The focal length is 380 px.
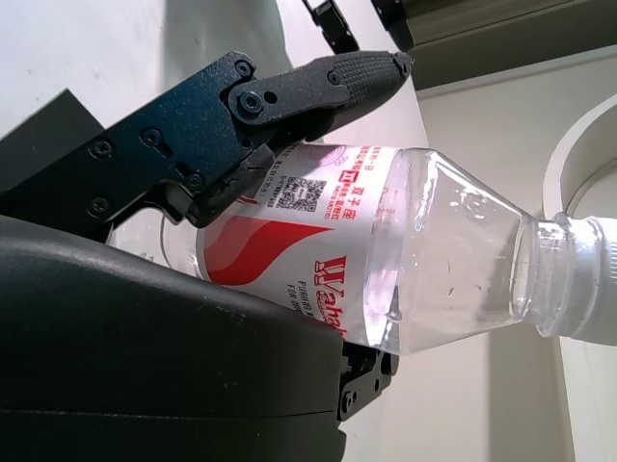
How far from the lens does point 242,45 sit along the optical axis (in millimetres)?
340

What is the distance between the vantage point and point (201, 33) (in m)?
0.30

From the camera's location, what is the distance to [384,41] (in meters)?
0.70

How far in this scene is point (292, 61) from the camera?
41.5 centimetres

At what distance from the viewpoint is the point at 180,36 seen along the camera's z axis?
10.91 inches

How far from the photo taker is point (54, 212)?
65mm

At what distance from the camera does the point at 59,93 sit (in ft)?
0.64

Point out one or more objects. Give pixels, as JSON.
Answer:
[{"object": "bottle", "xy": [404, 259]}]

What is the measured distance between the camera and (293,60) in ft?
1.37
